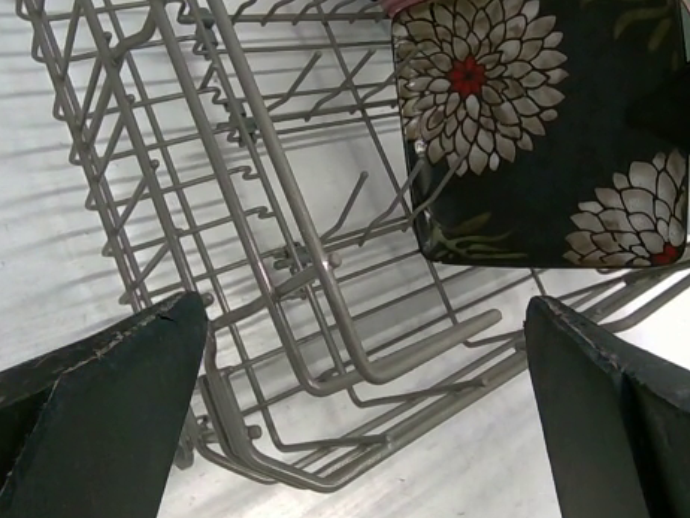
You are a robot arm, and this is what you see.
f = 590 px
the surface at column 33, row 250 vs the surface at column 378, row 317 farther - The surface at column 378, row 317
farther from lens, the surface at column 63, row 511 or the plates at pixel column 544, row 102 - The plates at pixel column 544, row 102
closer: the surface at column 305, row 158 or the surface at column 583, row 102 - The surface at column 583, row 102
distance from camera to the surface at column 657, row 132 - 33.0 cm
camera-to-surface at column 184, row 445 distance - 32.9 cm
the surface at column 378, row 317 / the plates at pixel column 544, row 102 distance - 19.9 cm
